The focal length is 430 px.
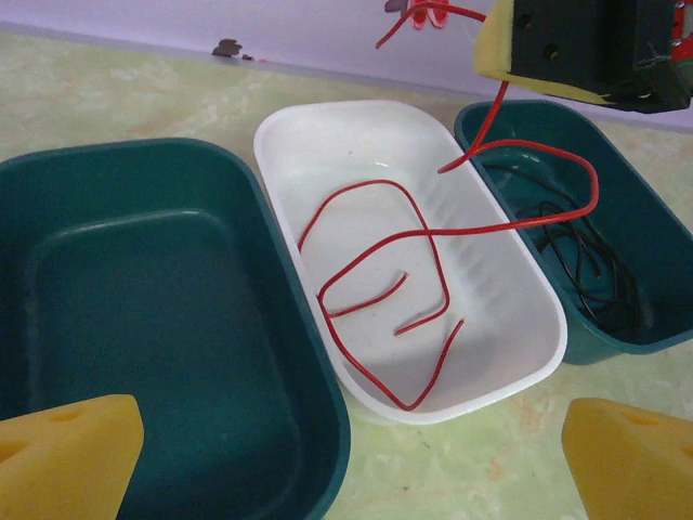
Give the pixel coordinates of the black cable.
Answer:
[615,267]

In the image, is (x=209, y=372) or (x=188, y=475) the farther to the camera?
(x=209, y=372)

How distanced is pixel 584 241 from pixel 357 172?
0.741 feet

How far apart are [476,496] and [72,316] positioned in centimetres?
27.8

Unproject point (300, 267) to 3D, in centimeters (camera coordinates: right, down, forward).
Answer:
(-2.7, 0.4, 25.0)

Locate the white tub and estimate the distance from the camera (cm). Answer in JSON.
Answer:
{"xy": [357, 142], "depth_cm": 37.4}

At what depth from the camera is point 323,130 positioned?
34.9cm

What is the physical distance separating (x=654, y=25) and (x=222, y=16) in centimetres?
41.8

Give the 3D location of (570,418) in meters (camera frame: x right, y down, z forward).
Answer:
(0.049, 0.035, 0.092)

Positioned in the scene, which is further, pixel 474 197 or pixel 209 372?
pixel 474 197

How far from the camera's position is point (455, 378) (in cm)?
30.1

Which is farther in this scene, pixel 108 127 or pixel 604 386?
pixel 108 127

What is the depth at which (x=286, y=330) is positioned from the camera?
0.859 feet

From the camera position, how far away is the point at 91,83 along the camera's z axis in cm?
37.9

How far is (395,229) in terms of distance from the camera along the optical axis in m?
0.363

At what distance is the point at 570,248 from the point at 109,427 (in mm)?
411

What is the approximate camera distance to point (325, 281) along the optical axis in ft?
1.050

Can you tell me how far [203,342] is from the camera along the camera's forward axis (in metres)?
0.274

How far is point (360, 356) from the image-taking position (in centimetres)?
29.5
